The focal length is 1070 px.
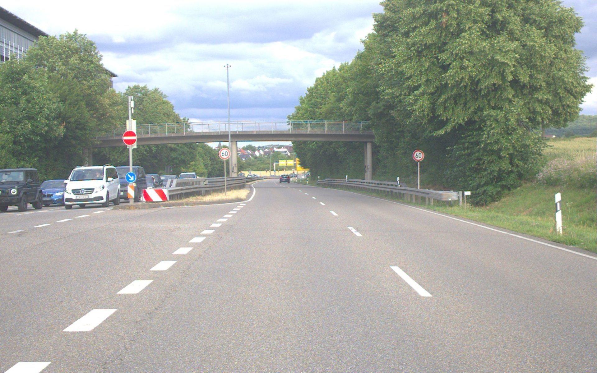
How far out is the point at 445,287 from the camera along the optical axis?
14.0m

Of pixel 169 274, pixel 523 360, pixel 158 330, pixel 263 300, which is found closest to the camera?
pixel 523 360

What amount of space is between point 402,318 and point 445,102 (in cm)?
3814

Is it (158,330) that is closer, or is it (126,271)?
(158,330)

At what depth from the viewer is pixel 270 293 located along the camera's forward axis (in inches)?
513

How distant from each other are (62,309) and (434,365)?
4.96 m

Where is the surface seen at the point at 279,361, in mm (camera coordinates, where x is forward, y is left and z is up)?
(8478, 136, -1416)

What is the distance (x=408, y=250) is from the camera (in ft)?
66.6

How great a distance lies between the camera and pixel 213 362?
8.37m

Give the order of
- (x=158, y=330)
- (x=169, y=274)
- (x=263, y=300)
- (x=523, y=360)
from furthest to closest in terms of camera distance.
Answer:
(x=169, y=274) → (x=263, y=300) → (x=158, y=330) → (x=523, y=360)

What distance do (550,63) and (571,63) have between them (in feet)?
5.40

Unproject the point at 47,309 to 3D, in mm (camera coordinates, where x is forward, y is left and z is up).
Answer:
(11643, 2721, -1380)

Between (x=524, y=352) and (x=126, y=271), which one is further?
(x=126, y=271)

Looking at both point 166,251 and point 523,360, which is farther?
point 166,251

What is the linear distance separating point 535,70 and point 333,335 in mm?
38321

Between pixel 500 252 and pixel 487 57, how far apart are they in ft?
89.1

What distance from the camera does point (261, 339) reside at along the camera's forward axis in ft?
31.4

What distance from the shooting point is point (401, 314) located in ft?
37.1

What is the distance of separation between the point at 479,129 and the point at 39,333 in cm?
3997

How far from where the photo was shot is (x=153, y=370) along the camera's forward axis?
814 centimetres

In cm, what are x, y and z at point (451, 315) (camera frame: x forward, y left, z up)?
(1133, -165, -140)

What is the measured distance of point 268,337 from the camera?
9769 mm

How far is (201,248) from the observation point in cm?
2071
